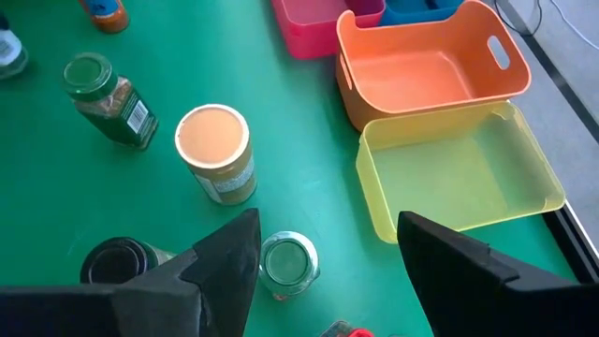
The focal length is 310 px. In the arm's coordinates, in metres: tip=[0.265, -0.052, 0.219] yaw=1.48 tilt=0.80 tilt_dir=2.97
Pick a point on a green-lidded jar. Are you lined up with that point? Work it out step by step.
Green-lidded jar: pixel (290, 271)
Where the gripper would land if it went straight down: (304, 267)
Error right in the image ≈ -0.010 m
Error up in the image ≈ -0.003 m
Image right, in the arm's axes = (cos(yaw), sin(yaw)) = (cos(1.48), sin(1.48)) = (0.091, 0.996)
Image up, in the arm's axes = (-sin(yaw), cos(yaw)) = (-0.996, 0.091)
Move = error right × image right + error up × image up = -0.010 × (0.091, 0.996) + (-0.003) × (-0.996, 0.091) = (0.002, -0.010) m
Goal = tip + move = (0.265, -0.052) + (0.002, -0.010) = (0.267, -0.062) m
Length of the move = √(0.002² + (-0.010)²) = 0.010 m
Lined up (within 0.02 m)? 0.010 < 0.02, so yes
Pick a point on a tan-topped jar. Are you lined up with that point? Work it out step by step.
Tan-topped jar: pixel (212, 145)
Where the gripper would land if it went straight down: (304, 267)
Error right in the image ≈ -0.073 m
Error up in the image ≈ 0.089 m
Image right, in the arm's axes = (cos(yaw), sin(yaw)) = (cos(1.48), sin(1.48)) = (0.091, 0.996)
Image up, in the arm's axes = (-sin(yaw), cos(yaw)) = (-0.996, 0.091)
Move = error right × image right + error up × image up = -0.073 × (0.091, 0.996) + 0.089 × (-0.996, 0.091) = (-0.095, -0.065) m
Goal = tip + move = (0.265, -0.052) + (-0.095, -0.065) = (0.170, -0.117) m
Length of the move = √((-0.095)² + (-0.065)²) = 0.115 m
Lined up (within 0.02 m)? 0.115 ≥ 0.02, so no
